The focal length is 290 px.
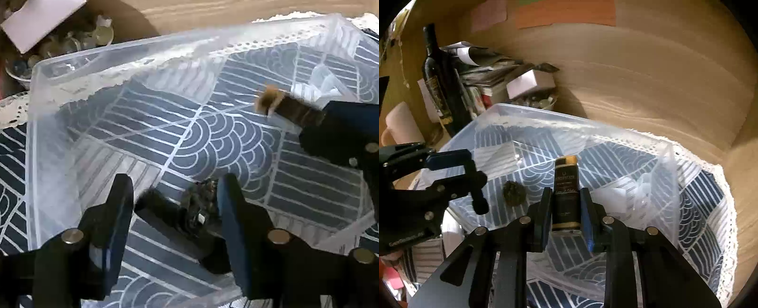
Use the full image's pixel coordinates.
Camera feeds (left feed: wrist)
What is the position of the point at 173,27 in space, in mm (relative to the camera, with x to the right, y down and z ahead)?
(-18, -150, 320)

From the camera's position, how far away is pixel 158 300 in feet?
0.497

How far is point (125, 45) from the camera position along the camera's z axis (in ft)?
0.576

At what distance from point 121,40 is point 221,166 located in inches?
7.91

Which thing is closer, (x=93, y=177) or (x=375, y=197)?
(x=375, y=197)

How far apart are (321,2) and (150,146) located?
0.336 m

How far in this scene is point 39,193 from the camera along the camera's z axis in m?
0.112

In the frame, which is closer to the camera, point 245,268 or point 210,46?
point 245,268

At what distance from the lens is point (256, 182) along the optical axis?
7.89 inches

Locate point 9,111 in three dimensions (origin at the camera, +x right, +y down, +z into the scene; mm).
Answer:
(-149, -31, 202)

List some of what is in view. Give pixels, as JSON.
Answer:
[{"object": "black clip-on microphone", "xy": [177, 224]}]

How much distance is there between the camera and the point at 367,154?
0.373 feet

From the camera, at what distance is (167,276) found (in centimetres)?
16.0

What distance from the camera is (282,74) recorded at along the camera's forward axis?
274 mm

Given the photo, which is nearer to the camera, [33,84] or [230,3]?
[33,84]

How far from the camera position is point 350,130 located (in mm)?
132

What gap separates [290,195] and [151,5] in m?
0.245

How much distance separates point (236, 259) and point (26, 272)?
0.207 ft
